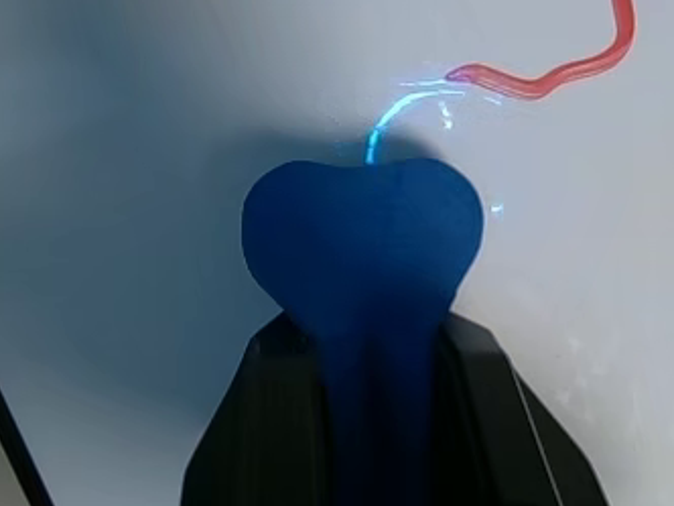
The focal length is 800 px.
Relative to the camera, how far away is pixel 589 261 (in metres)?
0.145

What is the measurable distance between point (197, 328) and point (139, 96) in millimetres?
44

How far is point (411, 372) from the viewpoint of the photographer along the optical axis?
0.403 feet

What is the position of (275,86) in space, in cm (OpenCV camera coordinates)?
(-1.1, -2.9, 14.4)

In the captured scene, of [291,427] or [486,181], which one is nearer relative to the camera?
[291,427]

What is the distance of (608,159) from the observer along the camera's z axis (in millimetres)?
141

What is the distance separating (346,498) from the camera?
0.117 meters

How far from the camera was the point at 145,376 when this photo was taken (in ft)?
0.520

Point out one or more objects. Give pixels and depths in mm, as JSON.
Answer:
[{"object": "red squiggle", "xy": [536, 88], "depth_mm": 139}, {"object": "eraser", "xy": [364, 236], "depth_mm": 126}]

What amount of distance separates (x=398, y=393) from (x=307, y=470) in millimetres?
34

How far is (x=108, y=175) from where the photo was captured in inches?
5.91

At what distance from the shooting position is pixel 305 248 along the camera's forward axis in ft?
0.416

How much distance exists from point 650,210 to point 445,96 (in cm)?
4.2

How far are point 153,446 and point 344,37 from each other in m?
0.088

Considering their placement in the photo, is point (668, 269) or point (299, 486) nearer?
point (299, 486)

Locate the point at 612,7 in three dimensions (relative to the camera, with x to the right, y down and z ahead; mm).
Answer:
(47, -41, 135)

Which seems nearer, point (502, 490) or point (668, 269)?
point (502, 490)

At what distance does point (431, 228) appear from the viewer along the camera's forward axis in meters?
0.126
